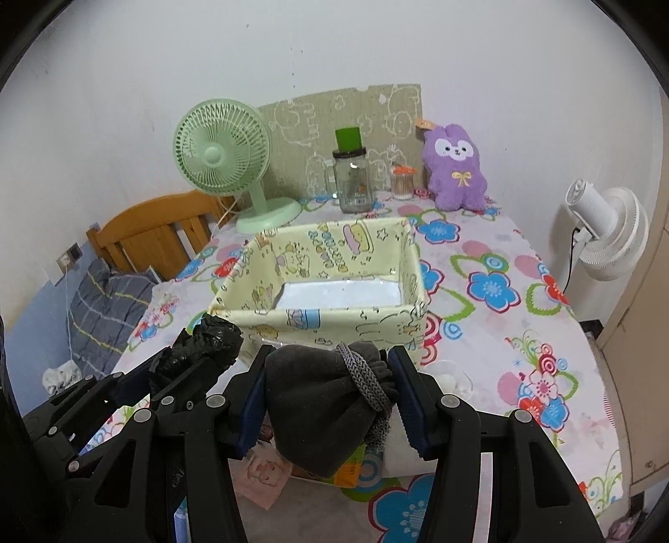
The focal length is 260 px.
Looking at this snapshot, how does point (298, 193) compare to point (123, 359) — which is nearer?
point (123, 359)

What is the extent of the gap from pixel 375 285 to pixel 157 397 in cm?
28.9

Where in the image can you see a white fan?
(610,233)

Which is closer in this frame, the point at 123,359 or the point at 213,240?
the point at 123,359

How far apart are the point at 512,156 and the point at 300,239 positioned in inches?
24.66

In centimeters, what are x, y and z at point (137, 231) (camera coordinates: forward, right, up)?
(81.6, -79.8, 22.6)

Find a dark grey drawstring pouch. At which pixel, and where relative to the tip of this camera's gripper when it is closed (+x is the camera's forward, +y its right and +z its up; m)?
[317, 401], offset (-0.039, -0.007, -0.007)

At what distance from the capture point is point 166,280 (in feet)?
3.192

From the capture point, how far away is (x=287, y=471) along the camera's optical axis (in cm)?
18.0

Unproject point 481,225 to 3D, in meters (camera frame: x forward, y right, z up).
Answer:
(0.440, 0.296, 0.120)

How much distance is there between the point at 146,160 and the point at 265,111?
1.601 ft

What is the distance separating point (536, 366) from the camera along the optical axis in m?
0.208

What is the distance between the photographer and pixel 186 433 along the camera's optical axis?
2.22 inches

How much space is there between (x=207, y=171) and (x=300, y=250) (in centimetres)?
29.7

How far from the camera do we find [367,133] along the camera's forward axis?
56.0 centimetres

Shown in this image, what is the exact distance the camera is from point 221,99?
13.85 inches

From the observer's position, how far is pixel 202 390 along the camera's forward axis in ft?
0.420

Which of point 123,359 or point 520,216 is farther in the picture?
point 520,216

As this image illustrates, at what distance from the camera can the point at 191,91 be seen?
19.61 inches
